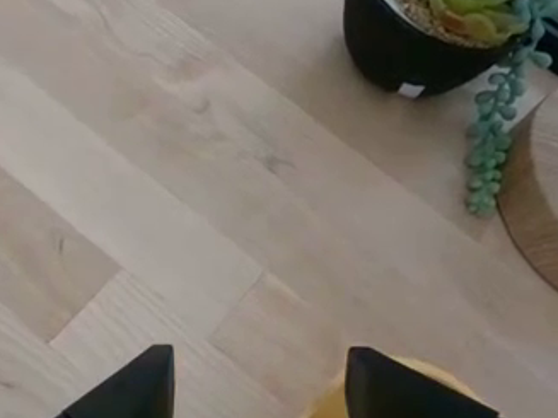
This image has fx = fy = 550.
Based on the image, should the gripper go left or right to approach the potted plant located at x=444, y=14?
right
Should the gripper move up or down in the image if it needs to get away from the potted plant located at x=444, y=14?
down
